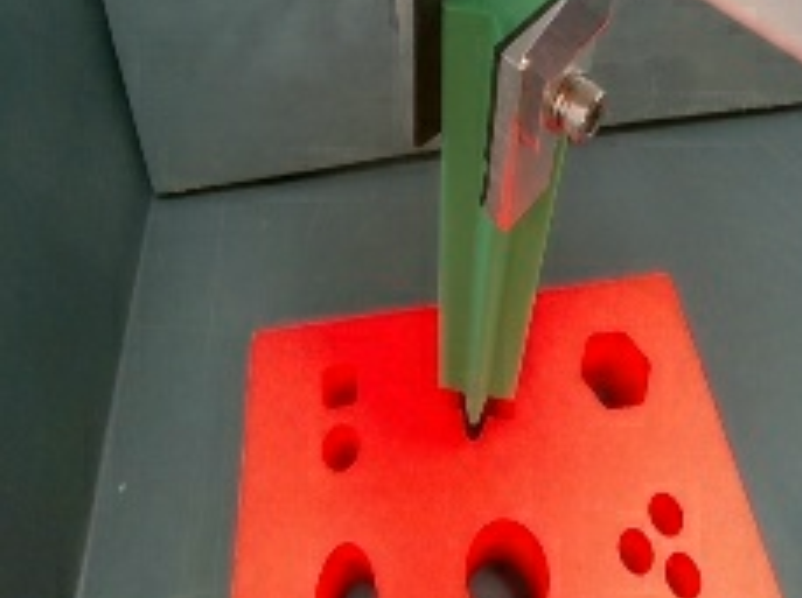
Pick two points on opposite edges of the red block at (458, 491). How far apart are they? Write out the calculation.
Real size ~ 22.8 cm
Endpoints: (243, 491), (744, 491)
Apparent size = 744 - 243 = 501 px
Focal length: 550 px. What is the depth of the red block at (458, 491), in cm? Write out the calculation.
Distance = focal length * real size / apparent size = 550 * 22.8 / 501 = 25.0 cm
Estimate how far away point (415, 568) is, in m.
0.235
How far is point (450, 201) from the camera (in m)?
0.159
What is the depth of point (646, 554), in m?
0.238
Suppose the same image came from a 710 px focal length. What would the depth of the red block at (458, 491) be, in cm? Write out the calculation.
Distance = focal length * real size / apparent size = 710 * 22.8 / 501 = 32.3 cm
